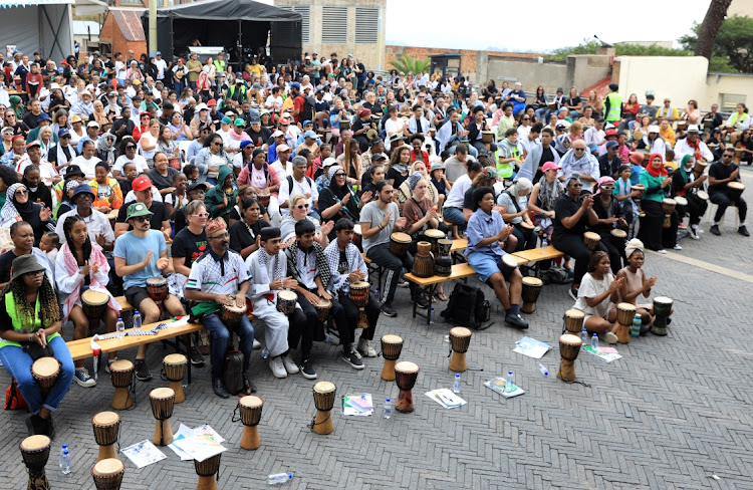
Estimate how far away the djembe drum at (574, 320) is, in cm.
818.0
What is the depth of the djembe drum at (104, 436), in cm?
554.3
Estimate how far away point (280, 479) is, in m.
5.678
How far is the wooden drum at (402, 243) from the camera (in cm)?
897.7
